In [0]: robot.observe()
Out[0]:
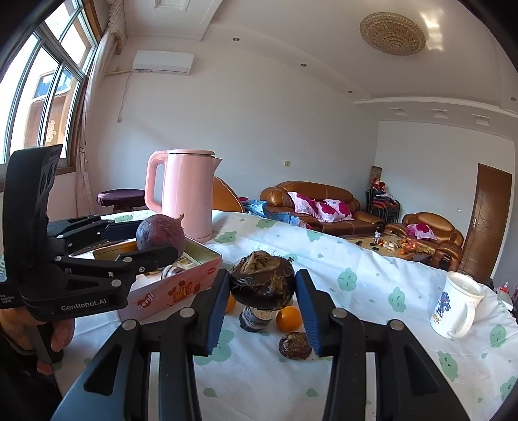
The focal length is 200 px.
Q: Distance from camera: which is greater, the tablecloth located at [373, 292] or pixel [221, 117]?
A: pixel [221, 117]
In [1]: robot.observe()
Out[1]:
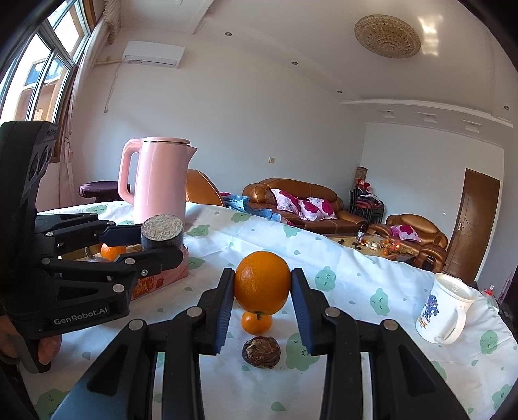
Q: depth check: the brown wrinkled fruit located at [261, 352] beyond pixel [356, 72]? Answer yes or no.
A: no
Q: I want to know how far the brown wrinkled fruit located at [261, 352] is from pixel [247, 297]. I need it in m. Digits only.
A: 0.10
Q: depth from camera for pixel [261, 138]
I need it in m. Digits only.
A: 2.79
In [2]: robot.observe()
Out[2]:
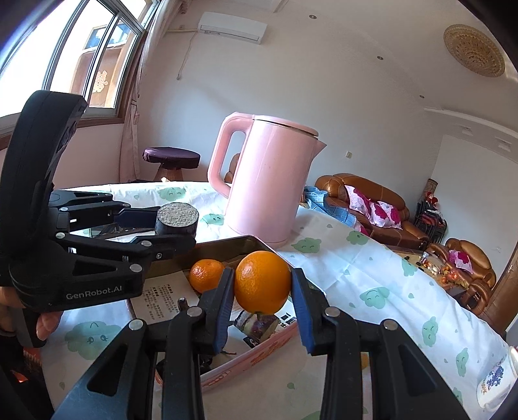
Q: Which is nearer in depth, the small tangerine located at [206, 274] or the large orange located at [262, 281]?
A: large orange
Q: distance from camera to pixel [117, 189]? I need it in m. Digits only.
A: 0.33
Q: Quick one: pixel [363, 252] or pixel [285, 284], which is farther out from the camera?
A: pixel [363, 252]
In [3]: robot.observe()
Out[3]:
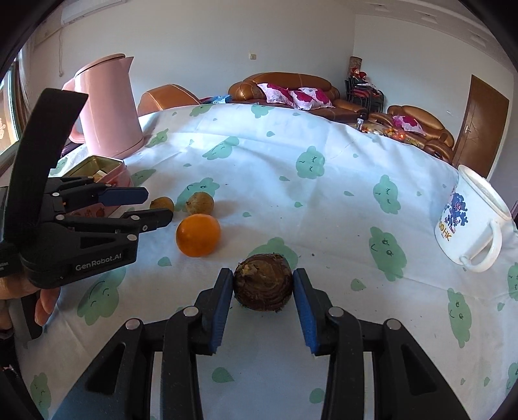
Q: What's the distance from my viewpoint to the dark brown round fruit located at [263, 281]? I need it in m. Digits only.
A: 0.11
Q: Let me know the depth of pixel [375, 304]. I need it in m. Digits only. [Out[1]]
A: 0.30
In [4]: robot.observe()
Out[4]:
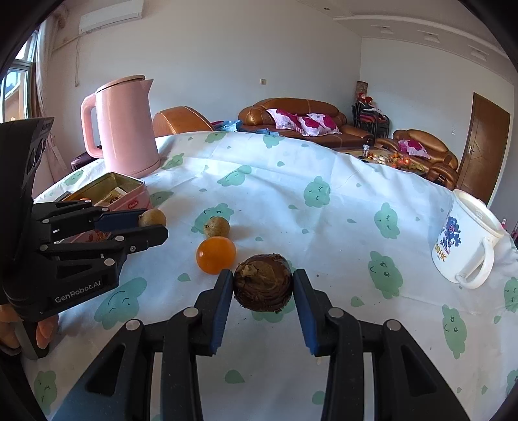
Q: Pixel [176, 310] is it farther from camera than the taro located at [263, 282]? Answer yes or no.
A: yes
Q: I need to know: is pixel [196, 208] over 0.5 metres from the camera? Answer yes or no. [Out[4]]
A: no
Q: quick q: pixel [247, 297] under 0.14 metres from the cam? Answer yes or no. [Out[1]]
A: yes
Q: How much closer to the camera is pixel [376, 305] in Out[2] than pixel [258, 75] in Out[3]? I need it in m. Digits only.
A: 1.88
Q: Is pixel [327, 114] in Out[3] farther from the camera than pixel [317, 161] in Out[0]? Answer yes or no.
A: no
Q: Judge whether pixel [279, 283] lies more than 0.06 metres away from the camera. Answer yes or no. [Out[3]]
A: yes
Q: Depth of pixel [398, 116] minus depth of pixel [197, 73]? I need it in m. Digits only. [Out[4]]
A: 0.96
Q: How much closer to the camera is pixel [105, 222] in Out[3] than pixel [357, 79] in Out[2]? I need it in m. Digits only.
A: 1.98
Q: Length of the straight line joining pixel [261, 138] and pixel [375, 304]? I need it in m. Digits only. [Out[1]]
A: 2.86
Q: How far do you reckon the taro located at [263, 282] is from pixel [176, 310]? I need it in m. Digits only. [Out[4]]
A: 0.09
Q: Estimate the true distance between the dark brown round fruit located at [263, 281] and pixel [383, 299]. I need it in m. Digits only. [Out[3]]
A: 0.10
